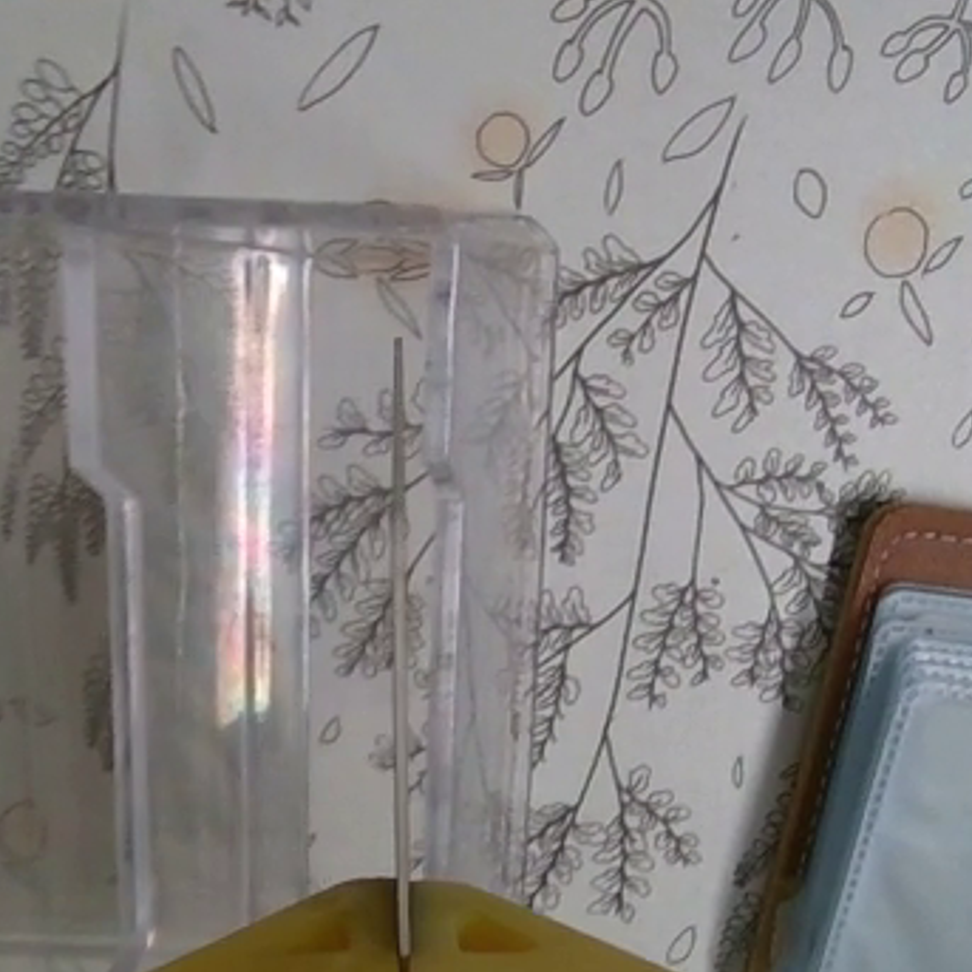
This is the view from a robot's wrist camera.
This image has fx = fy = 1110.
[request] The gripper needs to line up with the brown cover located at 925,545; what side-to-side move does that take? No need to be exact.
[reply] right: 73 mm
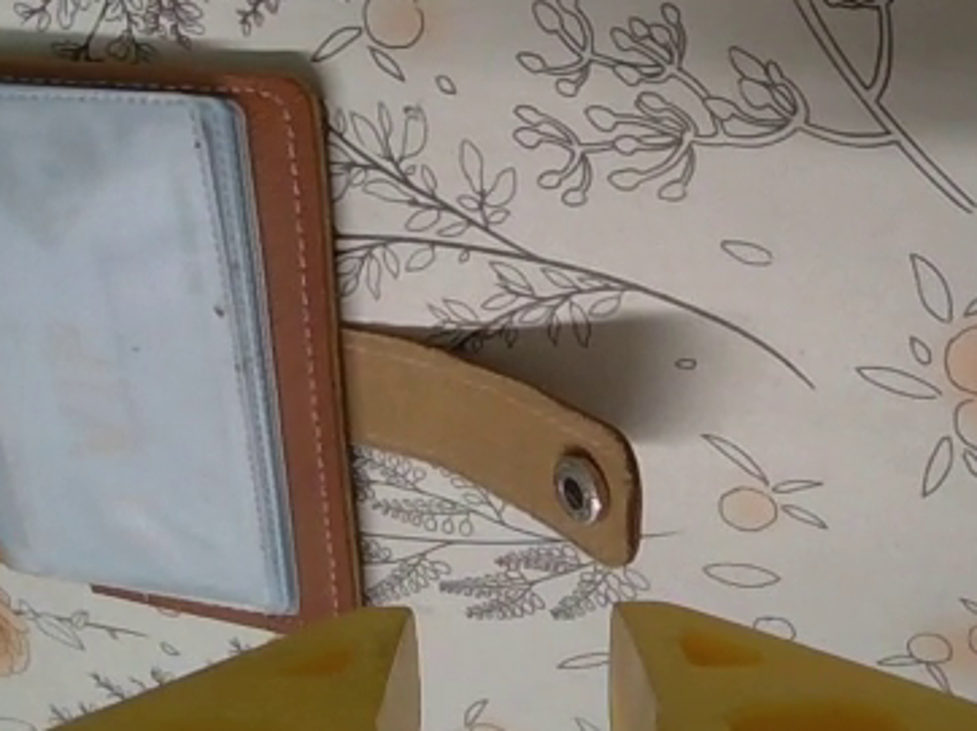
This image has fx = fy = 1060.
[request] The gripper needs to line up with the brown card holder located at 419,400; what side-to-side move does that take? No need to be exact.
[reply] left: 14 mm
